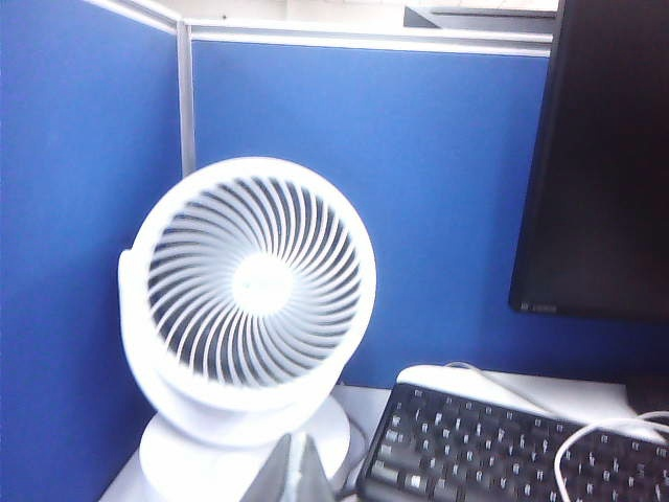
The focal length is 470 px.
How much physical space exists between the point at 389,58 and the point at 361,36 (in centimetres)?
4.2

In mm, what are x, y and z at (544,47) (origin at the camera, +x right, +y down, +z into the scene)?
(230, -235, 547)

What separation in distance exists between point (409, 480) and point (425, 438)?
4.7 centimetres

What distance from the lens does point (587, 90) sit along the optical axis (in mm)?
390

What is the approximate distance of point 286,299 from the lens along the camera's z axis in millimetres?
370

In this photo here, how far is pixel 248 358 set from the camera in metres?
0.372

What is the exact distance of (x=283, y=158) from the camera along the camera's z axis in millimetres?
588

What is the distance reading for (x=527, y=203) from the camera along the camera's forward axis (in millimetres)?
425

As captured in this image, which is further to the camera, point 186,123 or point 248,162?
point 186,123

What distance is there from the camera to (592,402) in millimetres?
551

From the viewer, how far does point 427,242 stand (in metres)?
0.599

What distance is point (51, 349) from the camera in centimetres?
38.1

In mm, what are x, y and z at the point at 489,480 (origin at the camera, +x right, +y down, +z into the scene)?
(119, 186, 389)

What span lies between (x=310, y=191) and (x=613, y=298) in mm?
301

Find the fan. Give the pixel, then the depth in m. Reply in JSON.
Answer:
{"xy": [255, 288], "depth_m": 0.360}

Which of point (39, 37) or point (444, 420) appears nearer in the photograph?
point (39, 37)

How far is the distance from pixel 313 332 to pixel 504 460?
0.199 metres

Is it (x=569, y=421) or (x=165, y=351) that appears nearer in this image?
(x=165, y=351)
